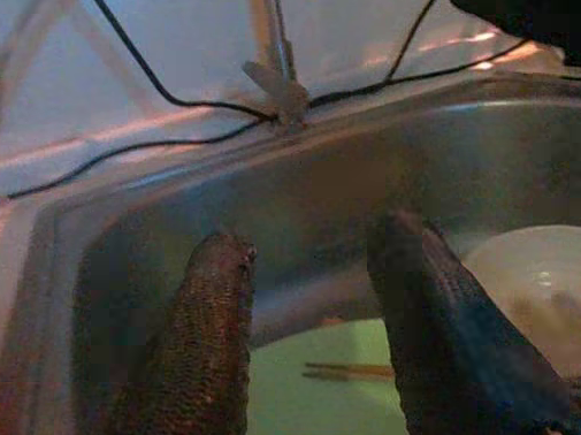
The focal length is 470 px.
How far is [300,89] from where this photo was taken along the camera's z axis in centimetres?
44.3

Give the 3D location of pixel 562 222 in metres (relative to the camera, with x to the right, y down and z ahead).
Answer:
(0.263, 0.005, 0.456)

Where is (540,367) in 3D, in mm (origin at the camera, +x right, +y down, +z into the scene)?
(33, 20, 61)

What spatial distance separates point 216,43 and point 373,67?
0.642 ft

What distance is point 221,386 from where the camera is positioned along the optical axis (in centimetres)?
6.2

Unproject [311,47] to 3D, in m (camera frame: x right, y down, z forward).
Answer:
(0.024, -0.199, 0.547)

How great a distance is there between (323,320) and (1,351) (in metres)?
0.301

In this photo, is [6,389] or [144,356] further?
[6,389]

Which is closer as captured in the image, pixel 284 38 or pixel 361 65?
pixel 284 38

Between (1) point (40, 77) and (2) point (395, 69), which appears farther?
(2) point (395, 69)

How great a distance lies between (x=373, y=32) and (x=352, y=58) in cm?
3.8

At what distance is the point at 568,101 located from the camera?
1.432ft

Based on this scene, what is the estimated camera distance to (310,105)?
519mm

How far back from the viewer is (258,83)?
0.434 m

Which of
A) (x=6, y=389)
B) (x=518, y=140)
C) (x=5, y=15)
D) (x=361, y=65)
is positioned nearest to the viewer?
(x=6, y=389)

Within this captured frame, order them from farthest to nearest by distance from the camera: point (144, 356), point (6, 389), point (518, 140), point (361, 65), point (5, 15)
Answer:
point (361, 65) → point (518, 140) → point (5, 15) → point (6, 389) → point (144, 356)

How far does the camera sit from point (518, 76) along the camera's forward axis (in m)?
0.522

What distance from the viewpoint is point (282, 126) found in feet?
1.605

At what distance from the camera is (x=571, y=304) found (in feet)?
1.276

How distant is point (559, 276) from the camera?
40.9 centimetres

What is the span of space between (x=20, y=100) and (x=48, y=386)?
0.329m

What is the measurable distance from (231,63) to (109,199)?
20.0cm

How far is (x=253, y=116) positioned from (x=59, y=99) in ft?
0.635
